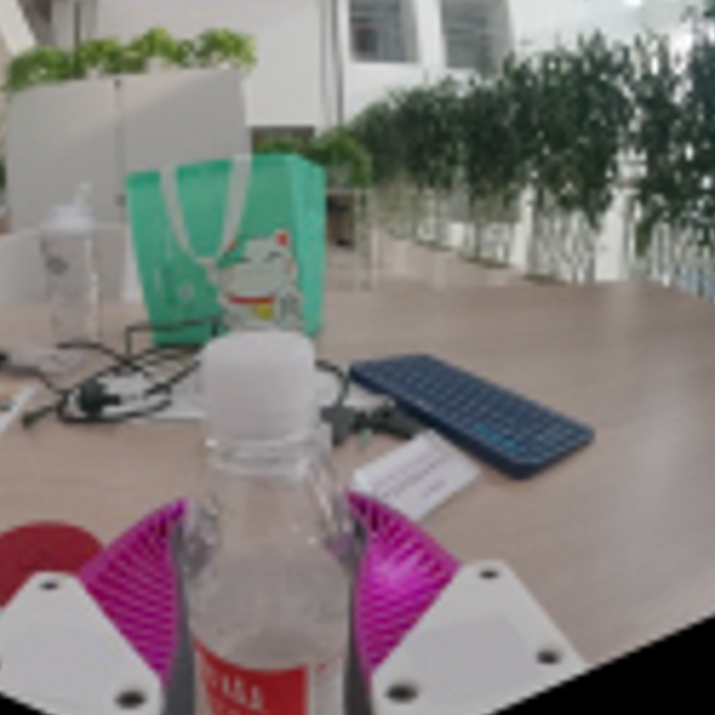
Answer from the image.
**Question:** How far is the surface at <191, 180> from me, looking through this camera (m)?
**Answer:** 0.59 meters.

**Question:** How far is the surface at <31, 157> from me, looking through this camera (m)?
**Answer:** 2.33 meters.

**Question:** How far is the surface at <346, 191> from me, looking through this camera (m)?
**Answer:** 3.04 meters.

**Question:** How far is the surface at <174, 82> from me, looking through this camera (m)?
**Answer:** 2.48 meters.

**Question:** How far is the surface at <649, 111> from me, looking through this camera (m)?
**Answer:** 1.95 meters.

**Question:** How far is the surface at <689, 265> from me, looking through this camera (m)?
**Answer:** 1.91 meters.

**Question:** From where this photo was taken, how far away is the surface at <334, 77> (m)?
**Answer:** 6.29 meters.

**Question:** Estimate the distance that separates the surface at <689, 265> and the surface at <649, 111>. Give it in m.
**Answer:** 0.79 meters.

